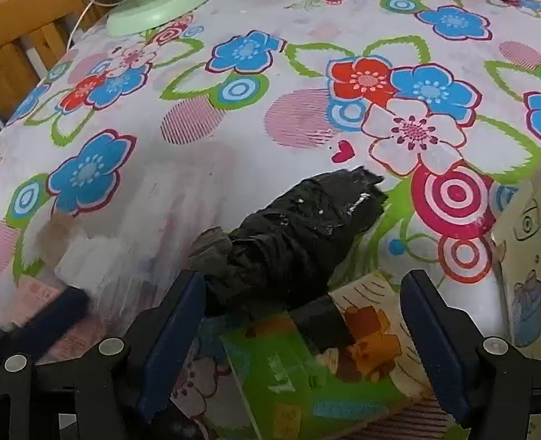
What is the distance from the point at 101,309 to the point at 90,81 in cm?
29.4

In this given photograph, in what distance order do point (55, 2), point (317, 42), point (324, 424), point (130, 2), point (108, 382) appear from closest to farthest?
point (108, 382) → point (324, 424) → point (317, 42) → point (130, 2) → point (55, 2)

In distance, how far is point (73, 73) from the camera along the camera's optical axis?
0.370 meters

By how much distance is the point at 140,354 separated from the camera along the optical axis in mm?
79

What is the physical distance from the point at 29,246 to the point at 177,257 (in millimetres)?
132

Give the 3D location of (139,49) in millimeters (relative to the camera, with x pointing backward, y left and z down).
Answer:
(-361, 160, -196)

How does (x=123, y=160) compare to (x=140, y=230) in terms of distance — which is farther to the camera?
(x=123, y=160)

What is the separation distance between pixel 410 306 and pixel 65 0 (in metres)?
0.720

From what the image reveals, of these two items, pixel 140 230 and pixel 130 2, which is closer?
pixel 140 230

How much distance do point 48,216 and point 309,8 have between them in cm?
33.4

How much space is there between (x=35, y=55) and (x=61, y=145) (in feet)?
1.923

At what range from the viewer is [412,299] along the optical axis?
103 millimetres

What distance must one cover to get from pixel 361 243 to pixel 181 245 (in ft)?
0.320

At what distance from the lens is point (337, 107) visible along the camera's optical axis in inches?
9.19

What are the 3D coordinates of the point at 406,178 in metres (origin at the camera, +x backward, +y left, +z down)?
(-0.189, -0.077, -0.023)

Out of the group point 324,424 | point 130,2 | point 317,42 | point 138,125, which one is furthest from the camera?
point 130,2

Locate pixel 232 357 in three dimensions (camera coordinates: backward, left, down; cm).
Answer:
(-13.1, 1.6, 5.4)

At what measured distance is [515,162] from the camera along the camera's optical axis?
0.178 meters

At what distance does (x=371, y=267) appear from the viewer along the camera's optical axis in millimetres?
164

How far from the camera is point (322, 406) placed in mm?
113

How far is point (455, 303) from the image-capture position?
0.473 ft

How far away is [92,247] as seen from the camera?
0.187 meters

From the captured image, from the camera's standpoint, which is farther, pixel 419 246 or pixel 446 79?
pixel 446 79
